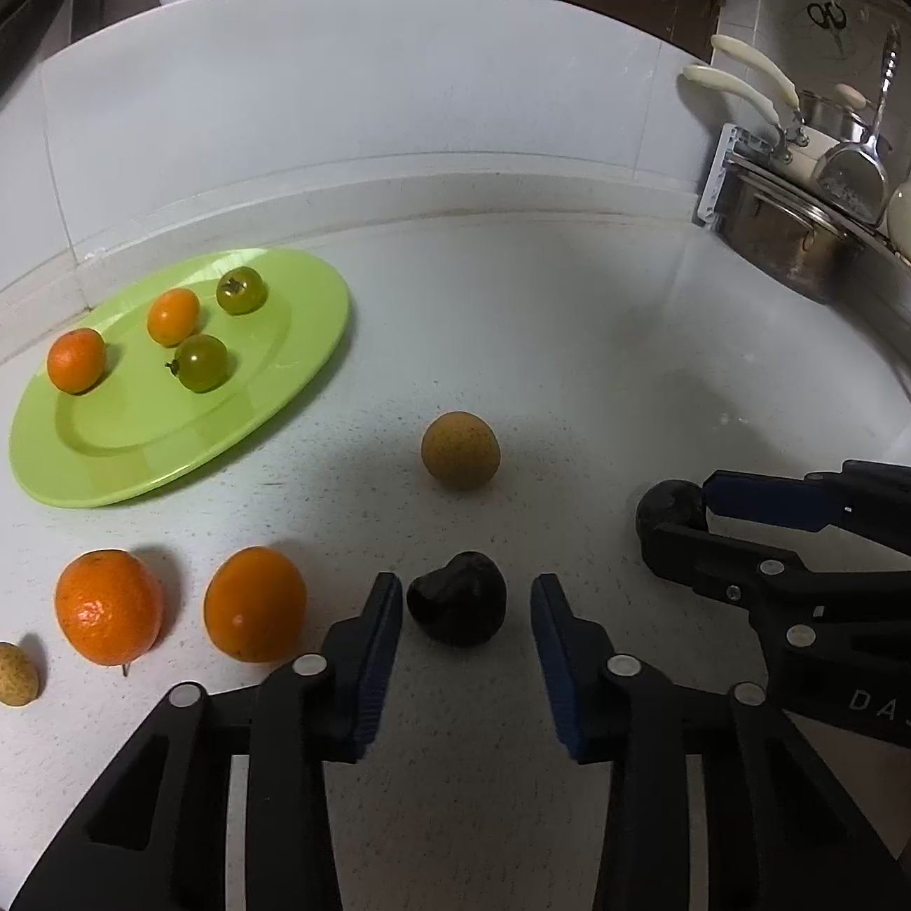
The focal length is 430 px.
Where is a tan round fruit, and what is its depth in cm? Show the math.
Position in the image: (461, 453)
Edges: (432, 422), (489, 479)
Size in the image = sqrt((489 - 432)**2 + (479 - 422)**2) = 81 px
Physical size ~ 2.8 cm
Distance from the camera = focal length * physical size / size in the image = 430 * 2.8 / 81 = 14.9 cm
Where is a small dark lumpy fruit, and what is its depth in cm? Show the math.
Position in the image: (457, 602)
Edges: (422, 626), (504, 579)
Size in the image = sqrt((504 - 422)**2 + (626 - 579)**2) = 95 px
Physical size ~ 2.6 cm
Distance from the camera = focal length * physical size / size in the image = 430 * 2.6 / 95 = 11.8 cm
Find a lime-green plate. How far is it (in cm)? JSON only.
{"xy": [106, 444], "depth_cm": 15.2}
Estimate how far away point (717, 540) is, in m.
0.108
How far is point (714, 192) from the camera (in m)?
0.403
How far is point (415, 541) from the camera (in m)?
0.145
